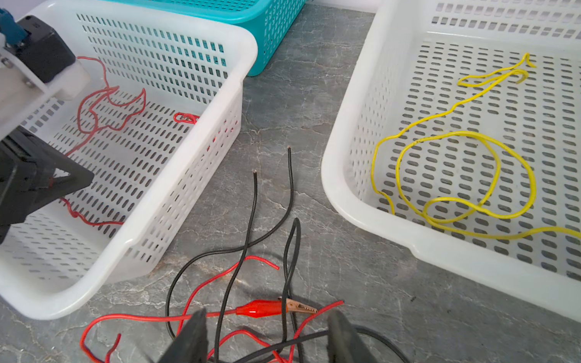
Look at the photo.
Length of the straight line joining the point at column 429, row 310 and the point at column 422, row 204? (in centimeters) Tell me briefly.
Close to 8.5 centimeters.
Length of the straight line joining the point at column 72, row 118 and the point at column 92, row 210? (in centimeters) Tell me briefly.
Close to 17.0 centimeters.
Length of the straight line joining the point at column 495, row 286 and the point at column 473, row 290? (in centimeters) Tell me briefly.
Close to 11.1 centimeters.
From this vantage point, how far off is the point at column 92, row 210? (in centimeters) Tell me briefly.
28.2 centimeters, roughly.
